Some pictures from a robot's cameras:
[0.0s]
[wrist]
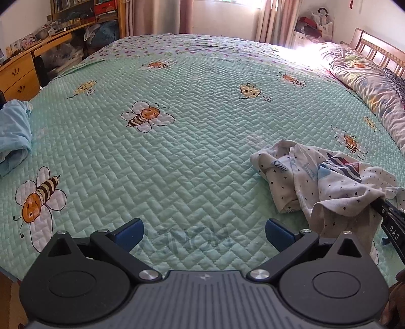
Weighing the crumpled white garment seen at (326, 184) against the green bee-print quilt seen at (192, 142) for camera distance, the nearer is the crumpled white garment.
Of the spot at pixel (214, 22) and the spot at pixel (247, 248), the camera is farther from the spot at pixel (214, 22).
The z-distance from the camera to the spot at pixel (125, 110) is 0.436 metres.
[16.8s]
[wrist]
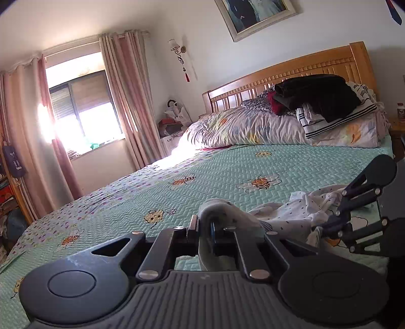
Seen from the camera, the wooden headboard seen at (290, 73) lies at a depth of 1.171 metres.
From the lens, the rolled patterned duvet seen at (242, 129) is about 1.102 metres away.
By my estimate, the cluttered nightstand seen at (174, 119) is 2.550 metres from the camera.
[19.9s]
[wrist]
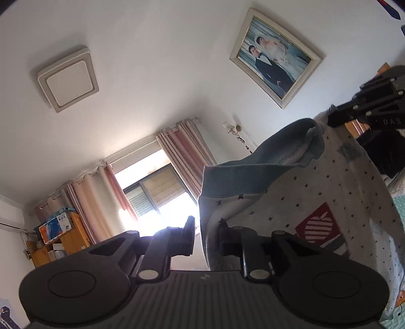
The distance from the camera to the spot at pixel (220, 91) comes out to 2.429 metres.
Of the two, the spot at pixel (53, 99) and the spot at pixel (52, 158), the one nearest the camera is the spot at pixel (53, 99).
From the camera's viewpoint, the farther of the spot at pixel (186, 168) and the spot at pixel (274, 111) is the spot at pixel (186, 168).
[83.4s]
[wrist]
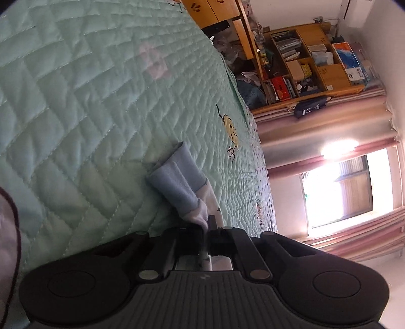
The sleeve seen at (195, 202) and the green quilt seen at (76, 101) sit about 0.095 metres from each other.
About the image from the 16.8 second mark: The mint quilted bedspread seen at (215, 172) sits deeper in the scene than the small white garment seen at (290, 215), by 0.520 metres.
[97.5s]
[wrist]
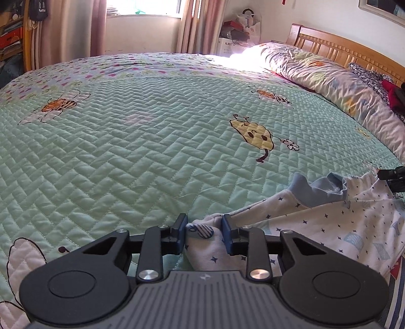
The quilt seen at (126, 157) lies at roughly 0.202 metres from the camera.
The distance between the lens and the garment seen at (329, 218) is 0.159 metres.
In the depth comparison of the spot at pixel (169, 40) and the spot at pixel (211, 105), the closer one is the spot at pixel (211, 105).
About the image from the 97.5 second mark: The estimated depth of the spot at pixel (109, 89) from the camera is 0.374 metres.
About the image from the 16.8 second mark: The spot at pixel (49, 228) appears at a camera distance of 0.827 metres.
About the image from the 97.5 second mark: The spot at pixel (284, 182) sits 0.215 metres from the camera.
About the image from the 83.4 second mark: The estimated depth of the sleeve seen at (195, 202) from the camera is 0.125 metres.
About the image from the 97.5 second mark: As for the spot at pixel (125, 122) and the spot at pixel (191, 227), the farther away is the spot at pixel (125, 122).
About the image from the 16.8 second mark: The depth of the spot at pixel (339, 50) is 0.790 metres.
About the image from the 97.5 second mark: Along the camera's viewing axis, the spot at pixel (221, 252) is 0.118 metres out.
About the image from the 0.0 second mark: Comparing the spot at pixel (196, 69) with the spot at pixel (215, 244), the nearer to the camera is the spot at pixel (215, 244).
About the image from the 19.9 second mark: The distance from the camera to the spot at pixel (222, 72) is 2.178 metres.
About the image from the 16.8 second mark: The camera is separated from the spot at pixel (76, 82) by 2.427 metres.
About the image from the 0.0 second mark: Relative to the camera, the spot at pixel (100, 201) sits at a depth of 0.269 metres.
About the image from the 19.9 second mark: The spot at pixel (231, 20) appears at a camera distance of 1.522 metres.
